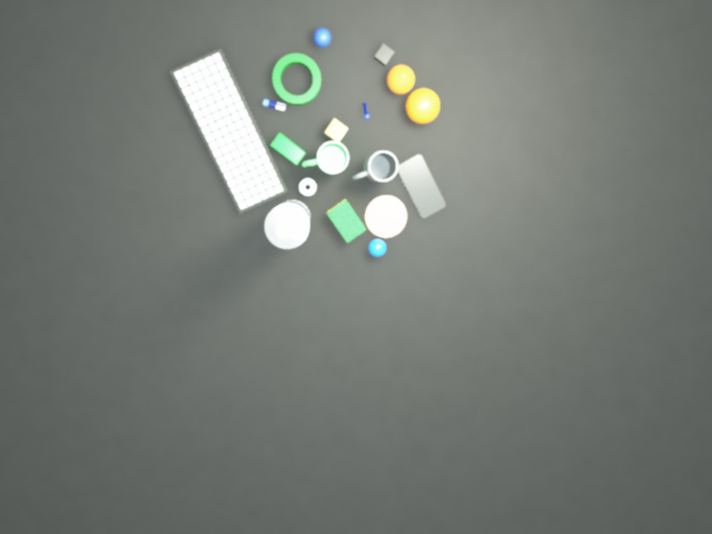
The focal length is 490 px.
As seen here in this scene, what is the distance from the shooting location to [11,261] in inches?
46.25

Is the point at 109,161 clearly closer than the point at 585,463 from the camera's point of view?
Yes

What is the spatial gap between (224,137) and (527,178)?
0.754 meters

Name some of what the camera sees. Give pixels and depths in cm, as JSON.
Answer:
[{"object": "bottle", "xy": [288, 224], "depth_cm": 90.3}, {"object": "mug", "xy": [330, 158], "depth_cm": 118.8}, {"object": "coaster", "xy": [385, 216], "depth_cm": 122.3}]

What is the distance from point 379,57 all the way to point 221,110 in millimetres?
388

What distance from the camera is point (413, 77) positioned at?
112.9 cm

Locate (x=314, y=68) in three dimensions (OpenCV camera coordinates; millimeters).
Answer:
(-96, -458, 1130)

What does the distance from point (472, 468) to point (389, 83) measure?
41.14 inches

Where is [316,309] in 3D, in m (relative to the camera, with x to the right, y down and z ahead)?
(-0.101, 0.110, 1.254)

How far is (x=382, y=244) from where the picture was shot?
1.201 m

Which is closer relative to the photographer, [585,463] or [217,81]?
[217,81]

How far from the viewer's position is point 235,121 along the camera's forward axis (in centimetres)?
114.6

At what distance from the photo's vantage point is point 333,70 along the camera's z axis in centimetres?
115.7

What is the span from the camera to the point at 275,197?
118.4 centimetres

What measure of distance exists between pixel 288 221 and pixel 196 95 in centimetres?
44.0

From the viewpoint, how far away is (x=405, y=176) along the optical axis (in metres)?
1.205

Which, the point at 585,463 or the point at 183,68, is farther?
the point at 585,463

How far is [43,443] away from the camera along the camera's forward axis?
125.8cm
